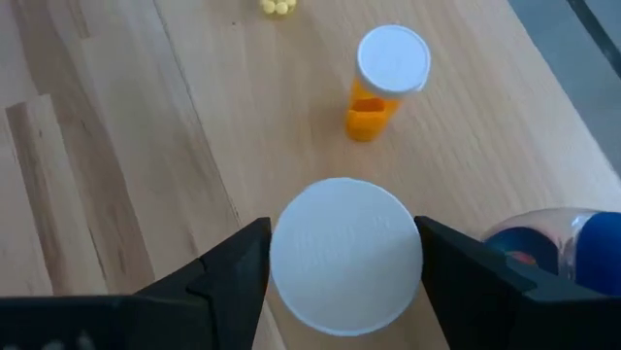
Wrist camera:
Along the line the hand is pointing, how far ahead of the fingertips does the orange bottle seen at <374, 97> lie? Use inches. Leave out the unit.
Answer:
1.0
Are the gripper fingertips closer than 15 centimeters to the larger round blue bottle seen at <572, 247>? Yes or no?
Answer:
Yes.
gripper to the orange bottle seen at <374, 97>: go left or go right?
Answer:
right
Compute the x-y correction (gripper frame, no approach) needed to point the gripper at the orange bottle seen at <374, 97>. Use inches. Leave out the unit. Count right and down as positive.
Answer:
0.4, -1.6
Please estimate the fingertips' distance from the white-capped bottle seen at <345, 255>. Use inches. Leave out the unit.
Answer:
0.9
